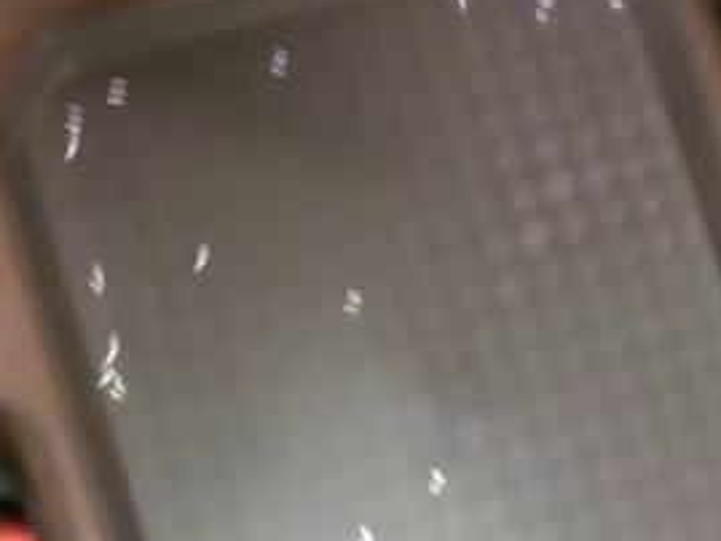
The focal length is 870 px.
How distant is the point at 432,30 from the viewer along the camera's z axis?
391 millimetres

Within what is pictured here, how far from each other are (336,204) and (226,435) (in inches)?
4.26

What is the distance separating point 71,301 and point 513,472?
0.201 m

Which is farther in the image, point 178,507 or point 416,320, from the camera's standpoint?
point 416,320

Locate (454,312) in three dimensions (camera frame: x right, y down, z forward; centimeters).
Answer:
(3.9, 1.8, 37.7)

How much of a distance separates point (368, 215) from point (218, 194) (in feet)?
0.212

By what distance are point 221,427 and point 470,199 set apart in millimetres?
145

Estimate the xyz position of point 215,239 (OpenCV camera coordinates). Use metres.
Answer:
(-0.062, -0.013, 0.368)

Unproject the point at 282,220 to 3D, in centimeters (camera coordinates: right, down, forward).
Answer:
(-3.4, -2.1, 37.3)

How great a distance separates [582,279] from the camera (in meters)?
0.386

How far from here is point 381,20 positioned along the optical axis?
0.389m

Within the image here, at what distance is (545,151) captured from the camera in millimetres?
391

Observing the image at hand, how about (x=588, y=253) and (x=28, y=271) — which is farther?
(x=588, y=253)

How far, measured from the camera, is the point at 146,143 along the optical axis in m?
0.370

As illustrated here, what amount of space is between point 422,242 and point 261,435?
0.351 feet

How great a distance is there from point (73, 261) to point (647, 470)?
10.27 inches

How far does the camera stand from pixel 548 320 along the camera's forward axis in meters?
0.382

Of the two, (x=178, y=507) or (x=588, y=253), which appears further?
(x=588, y=253)

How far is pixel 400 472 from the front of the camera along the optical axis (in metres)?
0.365

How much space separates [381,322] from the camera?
1.222 feet

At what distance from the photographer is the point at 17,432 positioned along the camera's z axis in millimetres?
349
